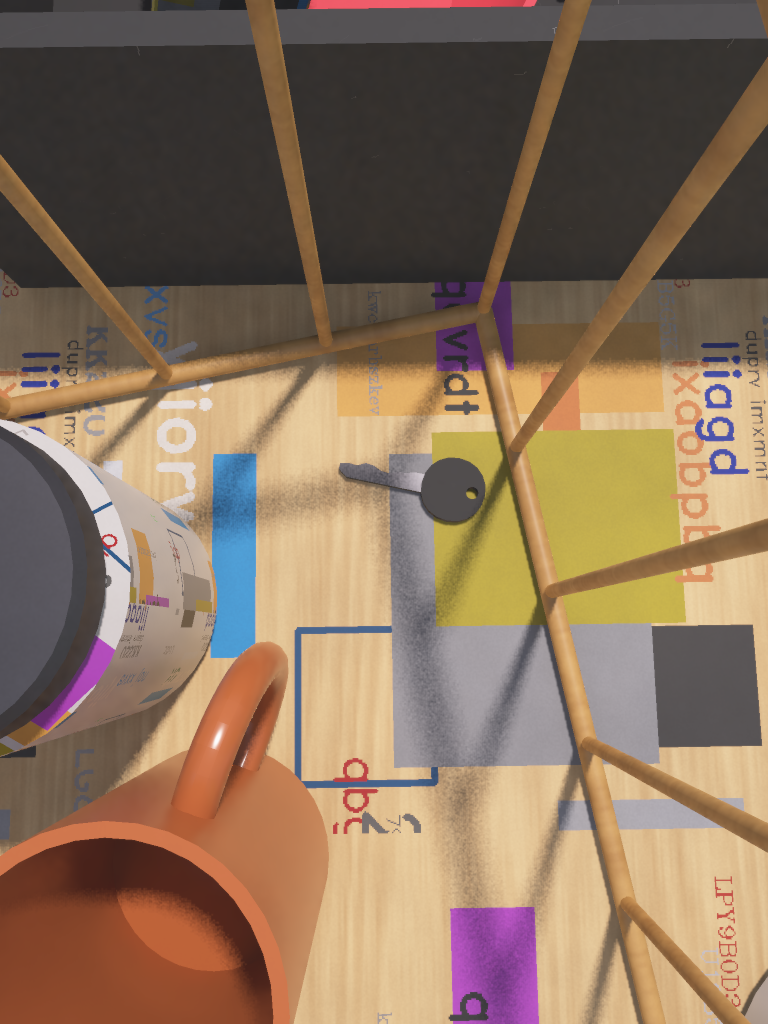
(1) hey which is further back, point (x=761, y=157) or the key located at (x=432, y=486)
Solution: The key located at (x=432, y=486) is the farther one.
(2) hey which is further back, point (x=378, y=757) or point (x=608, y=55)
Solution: Point (x=378, y=757) is the farther one.
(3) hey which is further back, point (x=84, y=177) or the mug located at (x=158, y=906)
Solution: The mug located at (x=158, y=906) is the farther one.
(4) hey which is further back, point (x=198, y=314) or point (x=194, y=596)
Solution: Point (x=198, y=314) is the farther one.
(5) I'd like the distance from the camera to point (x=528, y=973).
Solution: Roughly 262 mm.
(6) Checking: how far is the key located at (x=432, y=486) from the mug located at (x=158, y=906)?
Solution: The distance is about 156 mm.
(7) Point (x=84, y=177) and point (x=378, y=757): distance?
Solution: My estimate is 189 mm.
